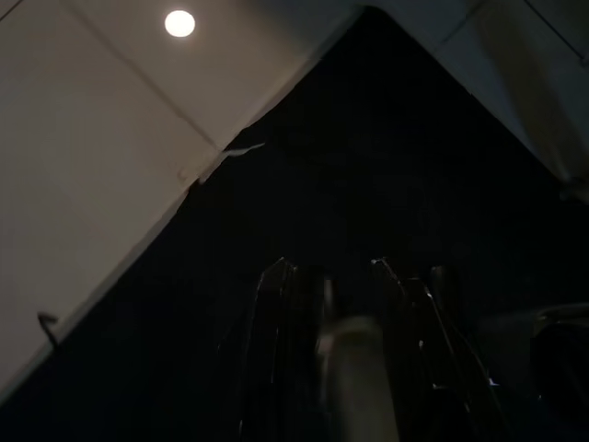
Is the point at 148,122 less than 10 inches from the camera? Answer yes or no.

No

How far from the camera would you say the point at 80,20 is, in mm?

740 millimetres

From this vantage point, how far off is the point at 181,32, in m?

0.738 metres

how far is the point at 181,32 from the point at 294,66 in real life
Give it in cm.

23.7 centimetres

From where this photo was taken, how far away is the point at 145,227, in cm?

70.3 centimetres

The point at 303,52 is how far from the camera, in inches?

29.0 inches

